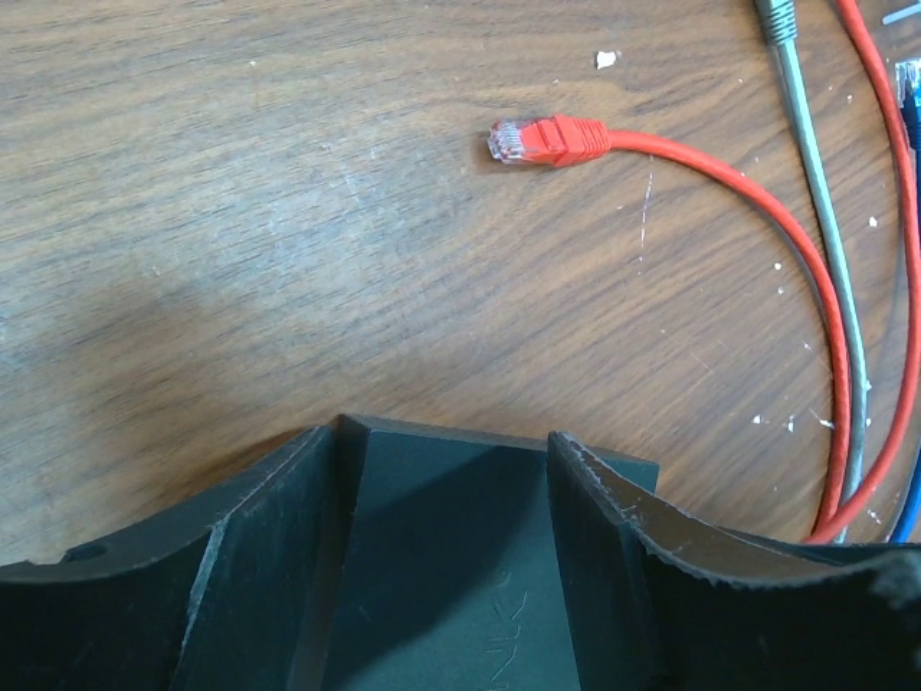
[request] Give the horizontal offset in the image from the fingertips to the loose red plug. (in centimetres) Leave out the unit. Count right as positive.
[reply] 3.0
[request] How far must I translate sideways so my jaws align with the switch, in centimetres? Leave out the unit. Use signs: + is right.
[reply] 0.2
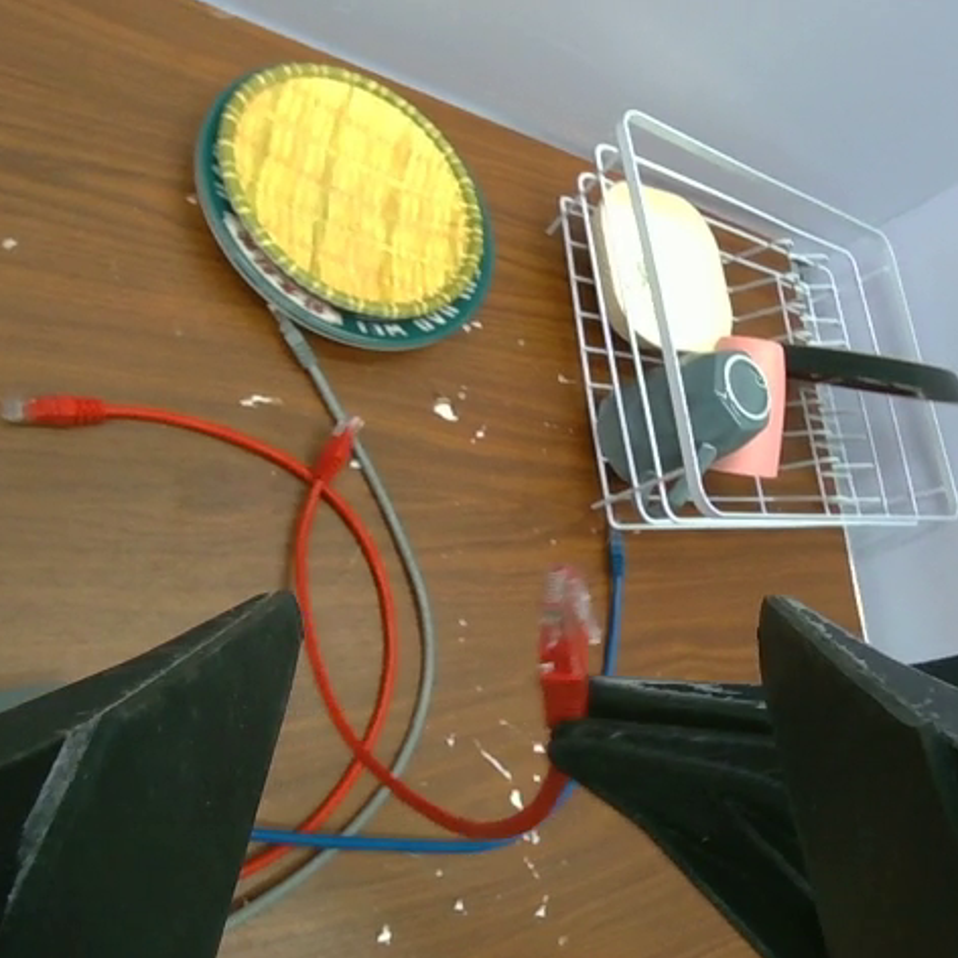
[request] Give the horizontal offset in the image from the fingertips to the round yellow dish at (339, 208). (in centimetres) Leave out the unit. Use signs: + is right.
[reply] -13.7
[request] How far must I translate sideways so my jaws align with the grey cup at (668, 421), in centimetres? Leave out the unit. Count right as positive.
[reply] 8.0
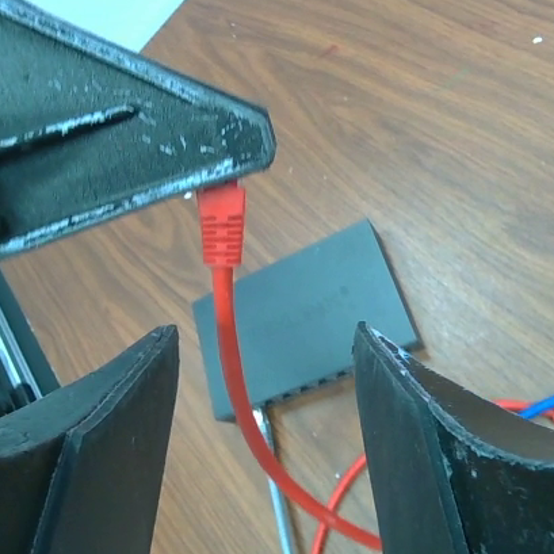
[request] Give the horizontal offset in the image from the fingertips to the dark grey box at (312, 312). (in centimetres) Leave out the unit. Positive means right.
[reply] 3.3
